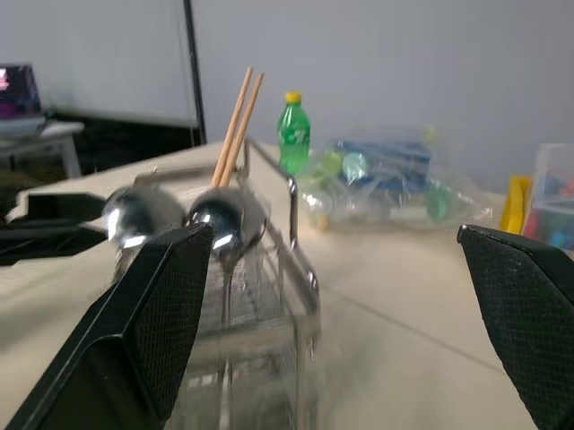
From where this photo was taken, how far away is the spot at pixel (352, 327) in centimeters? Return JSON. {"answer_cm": 32.6}
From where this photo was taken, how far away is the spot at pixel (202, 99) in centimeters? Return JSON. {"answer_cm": 118.7}
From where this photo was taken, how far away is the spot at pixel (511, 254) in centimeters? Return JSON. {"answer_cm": 7.5}
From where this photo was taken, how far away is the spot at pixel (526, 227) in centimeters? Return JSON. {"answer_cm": 34.0}
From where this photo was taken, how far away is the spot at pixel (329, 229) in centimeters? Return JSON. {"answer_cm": 49.6}
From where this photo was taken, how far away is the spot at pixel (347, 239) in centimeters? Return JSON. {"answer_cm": 47.2}
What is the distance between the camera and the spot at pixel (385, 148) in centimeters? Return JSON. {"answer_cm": 51.8}
